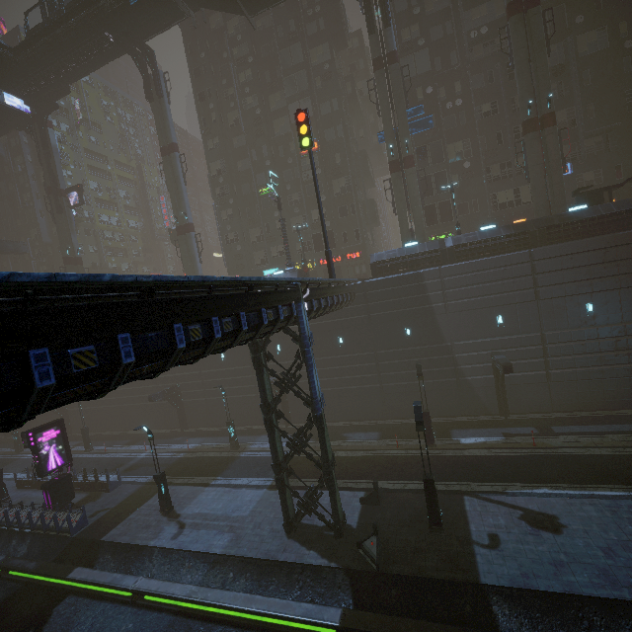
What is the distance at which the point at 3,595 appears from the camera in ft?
53.7

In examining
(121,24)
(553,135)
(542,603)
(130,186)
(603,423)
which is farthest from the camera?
(130,186)

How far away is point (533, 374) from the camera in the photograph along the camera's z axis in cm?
2302

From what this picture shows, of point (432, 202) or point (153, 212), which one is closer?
point (432, 202)

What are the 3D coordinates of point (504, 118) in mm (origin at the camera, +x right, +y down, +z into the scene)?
(18622, -19600, 31281)

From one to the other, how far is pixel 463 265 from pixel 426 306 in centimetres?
407

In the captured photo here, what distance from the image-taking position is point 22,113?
3959 centimetres

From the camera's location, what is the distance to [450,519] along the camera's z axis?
14672mm

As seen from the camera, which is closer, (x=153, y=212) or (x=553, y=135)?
(x=553, y=135)

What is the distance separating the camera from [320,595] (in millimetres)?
12922

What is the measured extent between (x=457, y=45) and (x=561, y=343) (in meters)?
30.5

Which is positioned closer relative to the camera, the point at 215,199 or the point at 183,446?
the point at 183,446

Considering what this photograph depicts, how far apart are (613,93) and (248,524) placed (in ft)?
148

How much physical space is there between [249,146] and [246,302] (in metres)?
35.7

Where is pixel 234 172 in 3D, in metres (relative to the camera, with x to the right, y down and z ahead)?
(-10.55, -18.61, 40.94)

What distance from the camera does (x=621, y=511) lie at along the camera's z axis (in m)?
13.5

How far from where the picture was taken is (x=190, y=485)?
2194 cm

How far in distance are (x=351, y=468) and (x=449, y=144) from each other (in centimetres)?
3273

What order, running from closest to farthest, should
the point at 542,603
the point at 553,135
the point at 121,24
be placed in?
the point at 542,603 → the point at 553,135 → the point at 121,24

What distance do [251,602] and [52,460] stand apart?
1759cm

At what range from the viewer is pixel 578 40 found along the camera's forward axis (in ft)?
95.0

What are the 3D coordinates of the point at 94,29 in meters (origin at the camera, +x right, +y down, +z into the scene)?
(-21.89, -28.33, 31.20)

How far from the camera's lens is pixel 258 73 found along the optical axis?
125ft
